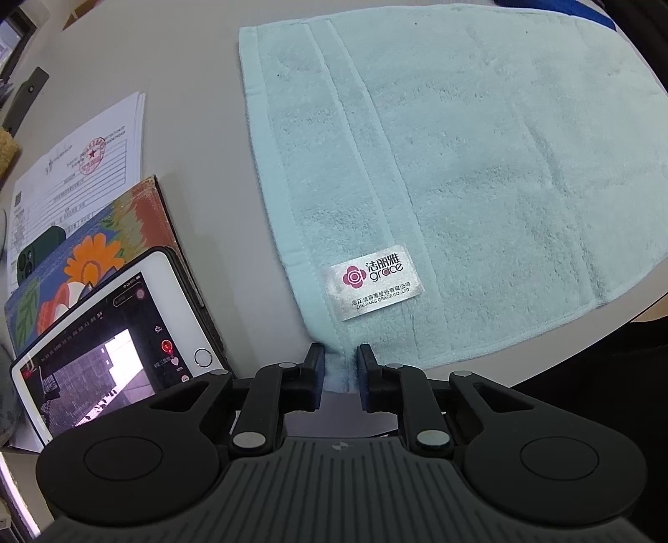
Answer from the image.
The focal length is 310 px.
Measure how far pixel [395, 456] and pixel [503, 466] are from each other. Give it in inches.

0.9

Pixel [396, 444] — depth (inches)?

2.4

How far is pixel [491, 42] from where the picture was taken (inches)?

8.5

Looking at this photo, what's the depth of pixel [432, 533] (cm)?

3.6

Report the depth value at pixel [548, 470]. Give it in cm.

4.4

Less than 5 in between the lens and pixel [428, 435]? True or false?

true

